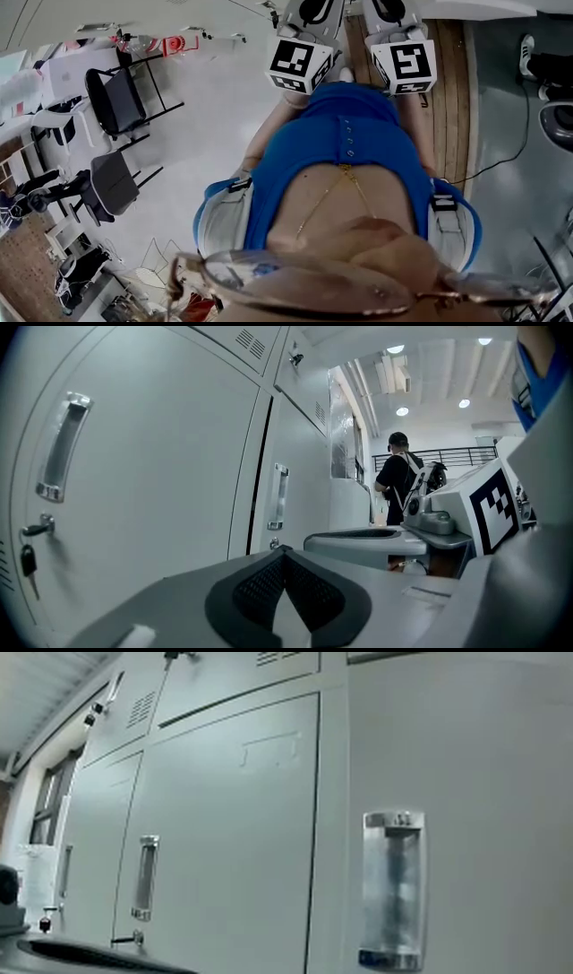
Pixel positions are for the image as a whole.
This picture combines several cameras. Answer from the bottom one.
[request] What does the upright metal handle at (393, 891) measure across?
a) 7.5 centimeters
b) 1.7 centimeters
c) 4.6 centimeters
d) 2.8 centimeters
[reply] c
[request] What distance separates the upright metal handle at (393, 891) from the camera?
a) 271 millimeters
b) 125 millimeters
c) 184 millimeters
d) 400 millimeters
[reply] c
